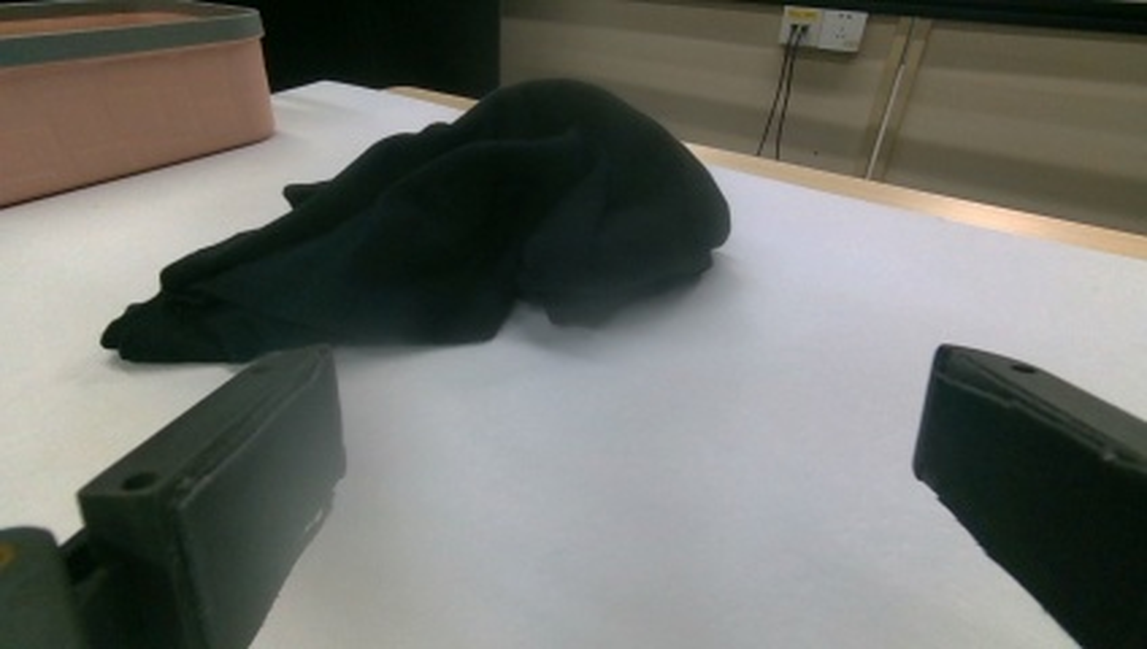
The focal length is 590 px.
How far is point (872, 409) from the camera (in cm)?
22.2
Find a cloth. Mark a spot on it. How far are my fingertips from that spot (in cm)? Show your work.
Where the fingertips would meet: at (618, 357), depth ≈ 11.2 cm
Cloth: at (447, 225), depth ≈ 25.4 cm
Ahead = object depth - fingertip depth = 25.4 - 11.2 = 14.2 cm
Right of the fingertips ≈ -6.2 cm
Down from the fingertips ≈ -4.8 cm
Total distance = √(ahead² + right² + down²) = √(14.2² + (-6.2)² + (-4.8)²) = 16.2 cm
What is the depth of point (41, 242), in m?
0.321
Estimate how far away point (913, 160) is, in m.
1.340
